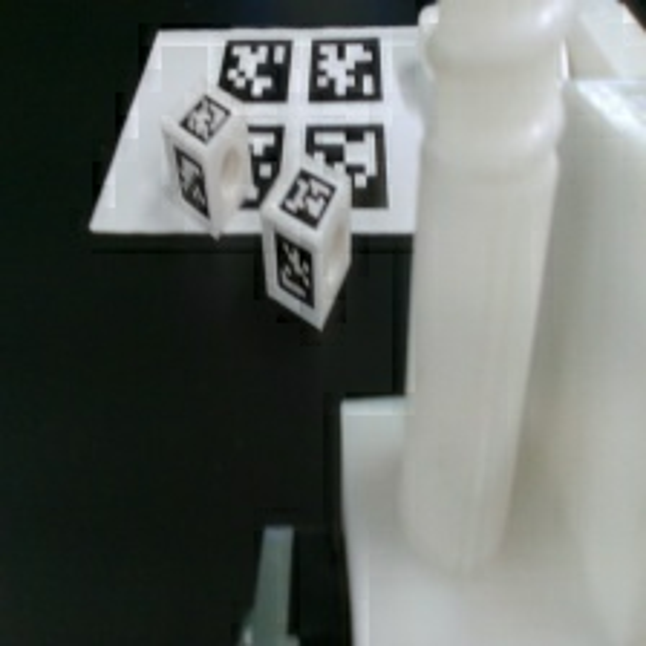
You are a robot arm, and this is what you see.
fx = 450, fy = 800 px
(1) Camera-to-pixel (38, 44) range?
Solution: 13 inches
(2) Can you see whether pixel (209, 47) or pixel (220, 555) is farther from the camera?
Solution: Pixel (209, 47)
(3) How do pixel (304, 327) and pixel (330, 113) compare, which is closer to the camera?
Solution: Pixel (304, 327)
(4) Need the closer of pixel (113, 148) and pixel (1, 321) to the camera.
Solution: Pixel (1, 321)
(5) What's the as-the-crow-flies distance from pixel (304, 327) to pixel (330, 113)?
Solution: 4 inches
